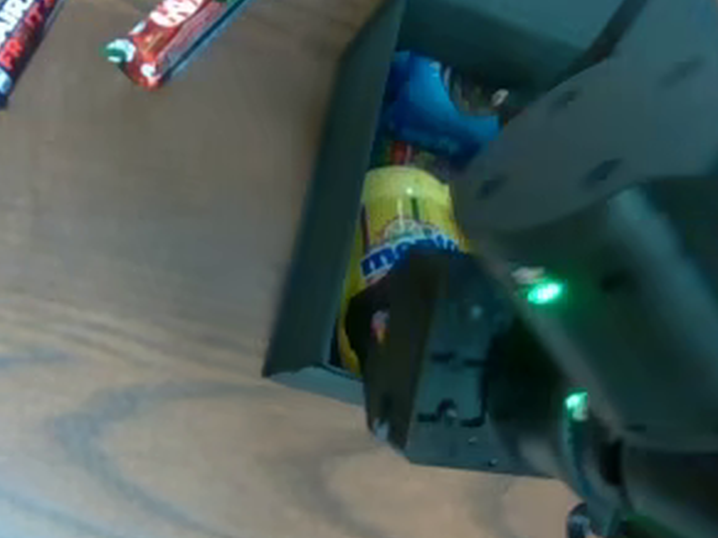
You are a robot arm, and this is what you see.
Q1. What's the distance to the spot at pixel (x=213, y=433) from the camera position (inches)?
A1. I'd say 14.8 in.

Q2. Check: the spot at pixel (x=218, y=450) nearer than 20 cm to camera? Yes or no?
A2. No

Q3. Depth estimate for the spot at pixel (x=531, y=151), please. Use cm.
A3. Approximately 15.9 cm.

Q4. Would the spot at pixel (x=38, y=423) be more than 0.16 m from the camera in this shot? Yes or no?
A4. Yes

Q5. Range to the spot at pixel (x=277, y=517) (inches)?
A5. 15.0 in, roughly.

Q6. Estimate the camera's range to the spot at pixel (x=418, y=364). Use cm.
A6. I'd estimate 24.6 cm.

